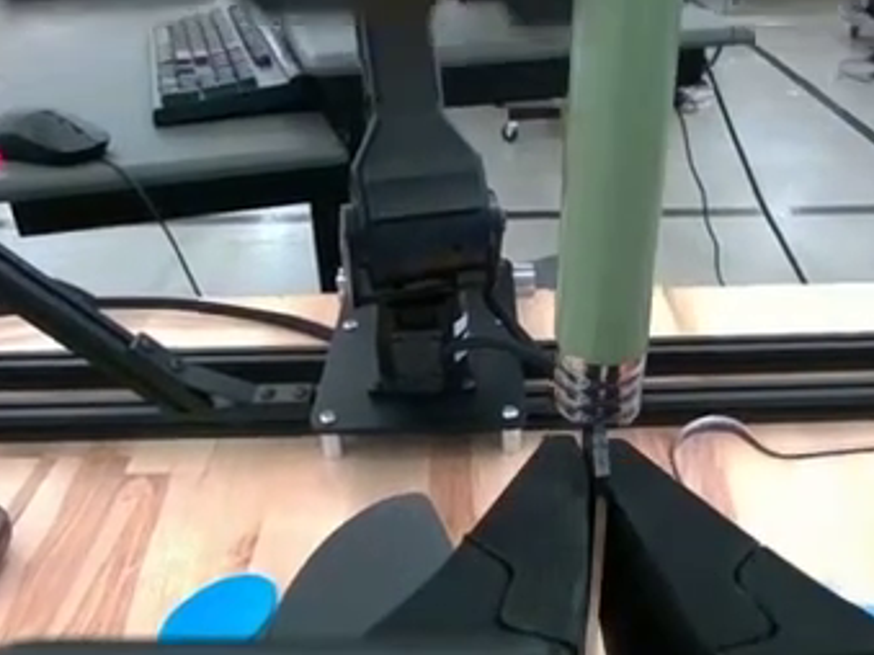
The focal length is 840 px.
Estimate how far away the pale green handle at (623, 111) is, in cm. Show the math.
Actual size ≈ 1.0 cm
Opposite edges: (568, 107), (671, 116)
Size in pixels = √((671 − 568)² + (116 − 107)²) = 103 px
Depth = focal length × actual size ÷ size in pixels = 840 × 1.0 ÷ 103 = 8.2 cm
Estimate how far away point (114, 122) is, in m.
0.833
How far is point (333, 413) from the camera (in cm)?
49.3
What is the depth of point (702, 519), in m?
0.078
